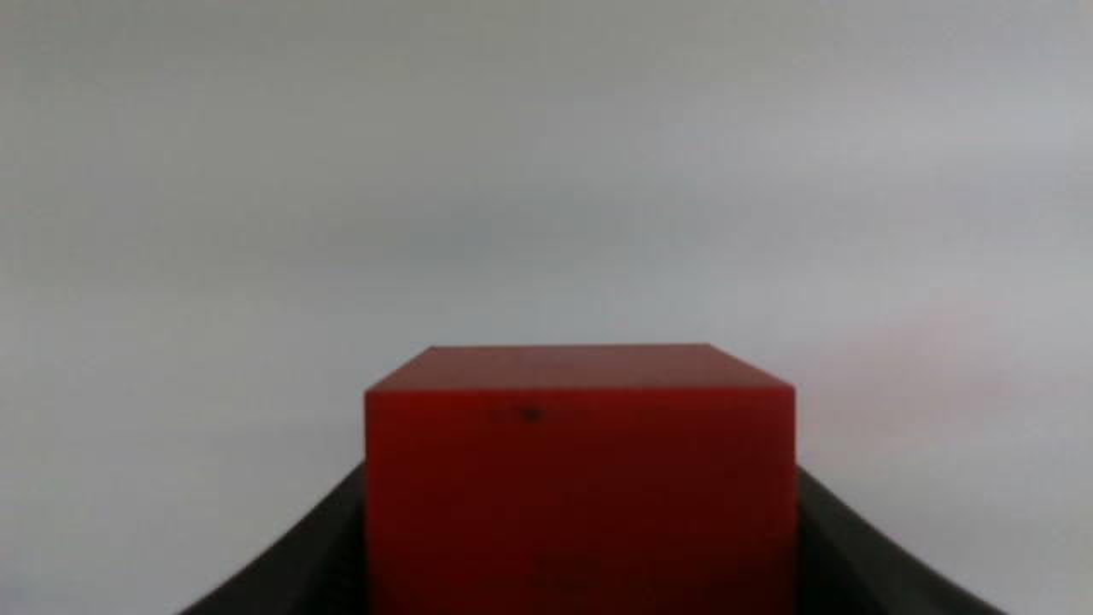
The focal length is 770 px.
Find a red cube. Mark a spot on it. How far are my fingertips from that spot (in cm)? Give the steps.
Where the fingertips would meet: pixel (589, 512), depth ≈ 11.9 cm
Red cube: pixel (581, 475), depth ≈ 9.3 cm
Forward = object depth - fingertip depth = 9.3 - 11.9 = -2.6 cm
Right of the fingertips ≈ -0.2 cm
Down from the fingertips ≈ -1.1 cm
Straight-line distance = √(forward² + right² + down²) = √((-2.6)² + (-0.2)² + (-1.1)²) = 2.8 cm
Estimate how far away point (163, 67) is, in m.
0.29
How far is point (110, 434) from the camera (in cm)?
28.1
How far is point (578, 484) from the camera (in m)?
0.09
